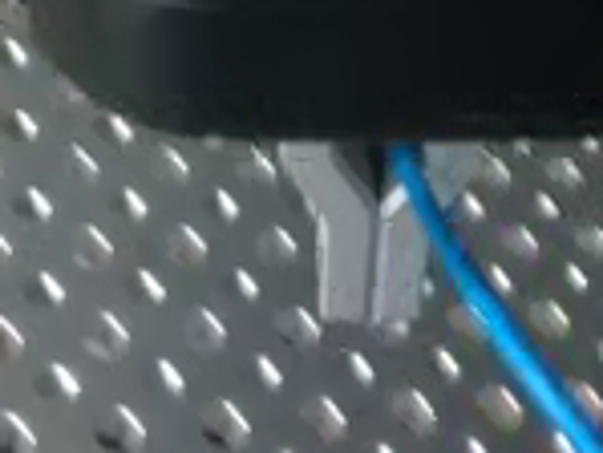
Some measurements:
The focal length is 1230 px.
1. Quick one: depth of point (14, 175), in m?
Around 0.248m.
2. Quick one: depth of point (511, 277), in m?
Around 0.275m.
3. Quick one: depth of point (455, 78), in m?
Around 0.087m.
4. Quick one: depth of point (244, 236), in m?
Around 0.258m.
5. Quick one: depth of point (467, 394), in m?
Around 0.252m.
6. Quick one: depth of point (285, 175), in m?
Around 0.271m.
